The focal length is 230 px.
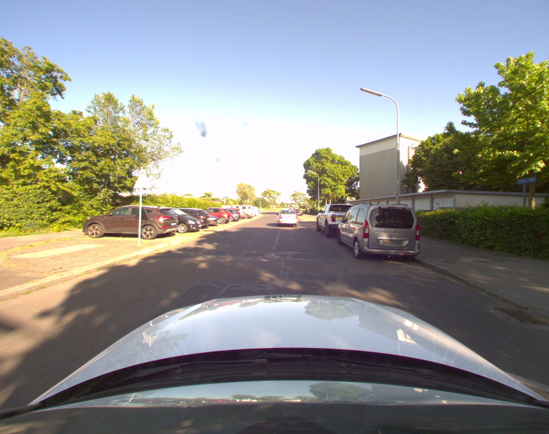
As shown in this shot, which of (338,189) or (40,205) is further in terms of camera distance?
(338,189)

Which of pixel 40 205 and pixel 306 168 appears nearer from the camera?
pixel 40 205

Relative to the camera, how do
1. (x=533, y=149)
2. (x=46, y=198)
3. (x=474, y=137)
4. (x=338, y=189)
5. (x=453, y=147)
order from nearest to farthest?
(x=533, y=149), (x=474, y=137), (x=453, y=147), (x=46, y=198), (x=338, y=189)

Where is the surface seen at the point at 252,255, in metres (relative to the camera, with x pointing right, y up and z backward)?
(-0.72, -1.25, -7.65)

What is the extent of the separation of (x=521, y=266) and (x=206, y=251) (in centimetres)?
911

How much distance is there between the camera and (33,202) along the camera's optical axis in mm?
11851

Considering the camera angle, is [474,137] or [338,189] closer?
[474,137]

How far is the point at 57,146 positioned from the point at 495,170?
2324 cm

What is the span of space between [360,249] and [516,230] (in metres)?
4.65

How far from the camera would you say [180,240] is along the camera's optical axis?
1081 centimetres

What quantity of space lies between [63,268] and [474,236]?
12.7 metres

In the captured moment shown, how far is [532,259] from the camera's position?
6.23 meters

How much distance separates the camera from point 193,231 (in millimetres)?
15577

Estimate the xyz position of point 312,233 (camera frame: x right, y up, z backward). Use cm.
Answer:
(237, -101, -1438)

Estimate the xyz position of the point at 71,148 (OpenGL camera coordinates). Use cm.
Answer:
(-1322, 438, -1516)

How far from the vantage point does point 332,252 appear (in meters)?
8.32

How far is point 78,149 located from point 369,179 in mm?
51581

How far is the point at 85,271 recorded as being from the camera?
585 cm

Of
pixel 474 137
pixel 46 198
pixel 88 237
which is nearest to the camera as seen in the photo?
pixel 474 137

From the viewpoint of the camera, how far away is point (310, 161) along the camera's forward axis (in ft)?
155

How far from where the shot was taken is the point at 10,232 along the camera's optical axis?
37.5 feet

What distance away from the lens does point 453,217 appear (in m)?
9.56

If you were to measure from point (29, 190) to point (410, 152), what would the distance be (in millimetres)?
54800
